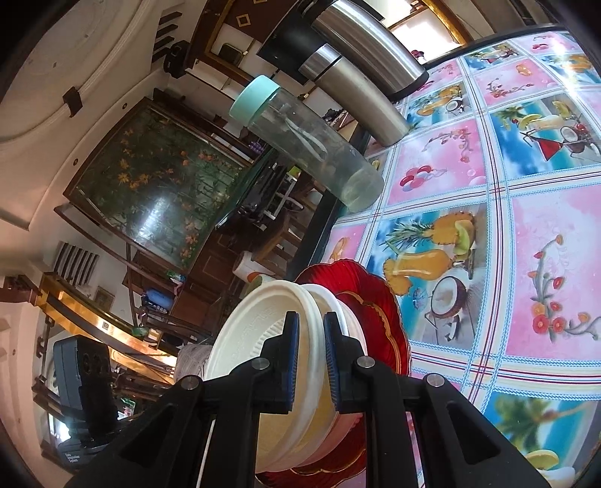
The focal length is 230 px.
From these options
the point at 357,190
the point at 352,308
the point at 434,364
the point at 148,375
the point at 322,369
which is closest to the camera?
the point at 322,369

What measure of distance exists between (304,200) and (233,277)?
158.7 centimetres

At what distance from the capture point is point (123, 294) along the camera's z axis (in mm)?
3267

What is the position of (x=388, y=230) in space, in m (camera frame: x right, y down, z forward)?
(0.088, -0.030, 0.237)

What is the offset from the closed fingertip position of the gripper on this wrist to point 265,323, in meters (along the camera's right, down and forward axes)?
(-0.037, 0.021, 0.068)

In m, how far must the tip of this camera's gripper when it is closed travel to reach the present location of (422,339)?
0.088

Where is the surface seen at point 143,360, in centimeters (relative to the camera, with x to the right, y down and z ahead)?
(-198.8, 124.4, 209.7)

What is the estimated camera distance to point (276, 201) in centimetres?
202.5

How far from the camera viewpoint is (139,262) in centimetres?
235.4

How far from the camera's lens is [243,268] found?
2121 mm

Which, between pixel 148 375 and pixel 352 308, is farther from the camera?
pixel 148 375

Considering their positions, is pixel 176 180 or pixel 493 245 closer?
pixel 493 245

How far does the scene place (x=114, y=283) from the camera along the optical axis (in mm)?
3172

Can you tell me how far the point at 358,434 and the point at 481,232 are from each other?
16.9 centimetres

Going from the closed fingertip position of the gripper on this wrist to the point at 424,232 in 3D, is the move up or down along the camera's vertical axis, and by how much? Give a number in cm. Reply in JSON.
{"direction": "up", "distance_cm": 6.0}

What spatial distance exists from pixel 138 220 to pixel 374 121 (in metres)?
2.938

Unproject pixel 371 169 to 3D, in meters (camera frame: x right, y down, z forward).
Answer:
(0.082, -0.113, 0.271)

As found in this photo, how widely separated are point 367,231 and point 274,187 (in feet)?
5.035

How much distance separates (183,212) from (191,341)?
69.44 inches

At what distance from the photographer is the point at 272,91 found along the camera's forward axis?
0.198 meters

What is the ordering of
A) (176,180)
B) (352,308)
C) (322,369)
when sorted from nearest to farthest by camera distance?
(322,369)
(352,308)
(176,180)

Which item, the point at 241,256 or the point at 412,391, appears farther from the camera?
the point at 241,256

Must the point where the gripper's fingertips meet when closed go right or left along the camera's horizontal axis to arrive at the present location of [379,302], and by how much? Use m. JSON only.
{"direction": "right", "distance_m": 0.050}

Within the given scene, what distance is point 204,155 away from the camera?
110.47 inches

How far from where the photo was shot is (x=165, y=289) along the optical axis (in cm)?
240.4

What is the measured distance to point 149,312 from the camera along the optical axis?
1248 millimetres

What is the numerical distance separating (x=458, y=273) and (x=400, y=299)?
0.180ft
